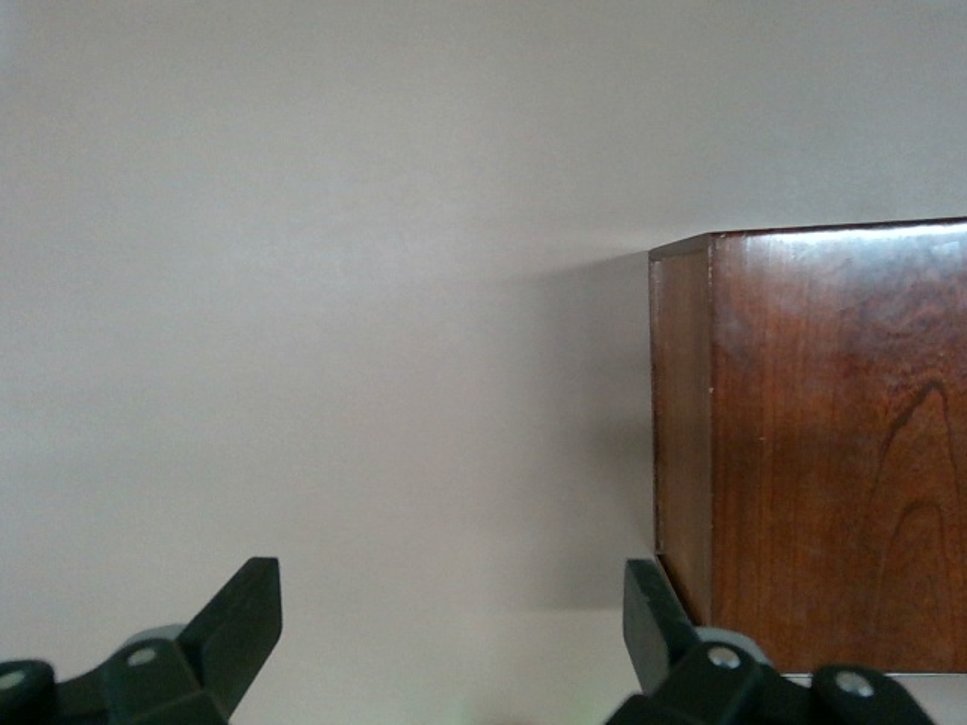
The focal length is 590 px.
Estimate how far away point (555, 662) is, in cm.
69.2
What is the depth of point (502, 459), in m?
0.664
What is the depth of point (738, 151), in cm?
60.3
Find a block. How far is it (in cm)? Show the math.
Position in the image: (810, 346)
Edges: (808, 228), (808, 669)
Apparent span = 669 − 228 = 441 px
Real span ≈ 33.6 cm
Depth = focal length × real span / apparent span = 590 × 33.6 / 441 = 45.0 cm
